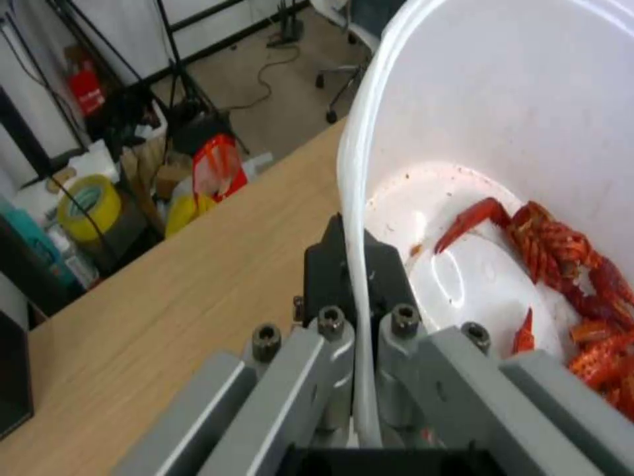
1. Can you estimate how far the shells located at (568, 264) is from the spot at pixel (289, 250)?
40cm
2. Roughly how far is the spot at pixel (296, 170) from the spot at pixel (434, 395) in the actual scene?
59cm
3. The shells located at (568, 264) closer than the spot at pixel (38, 166)?
Yes
4. Check if the spot at pixel (434, 395) is closer to camera than the spot at pixel (296, 170).
Yes
5. Estimate the real-world distance between the spot at pixel (237, 49) and the spot at pixel (38, 166).
199cm
6. How far does the spot at pixel (16, 427) lie from the point of view of this shot?
44cm
7. Is the spot at pixel (237, 49) at less than 200cm from the camera?
No
